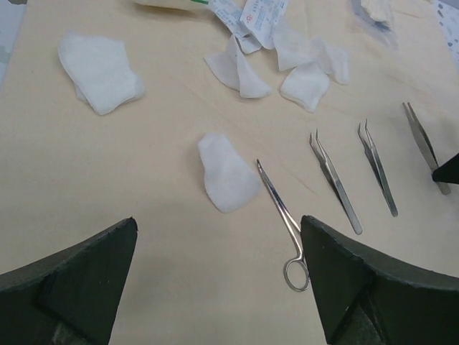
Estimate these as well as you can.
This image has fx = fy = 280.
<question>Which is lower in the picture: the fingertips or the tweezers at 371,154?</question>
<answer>the fingertips</answer>
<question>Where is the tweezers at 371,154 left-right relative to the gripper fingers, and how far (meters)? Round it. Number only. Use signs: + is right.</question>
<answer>0.18</answer>
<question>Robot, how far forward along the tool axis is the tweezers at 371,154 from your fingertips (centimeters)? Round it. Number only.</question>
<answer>16</answer>
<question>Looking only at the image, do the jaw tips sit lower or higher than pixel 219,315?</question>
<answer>higher</answer>
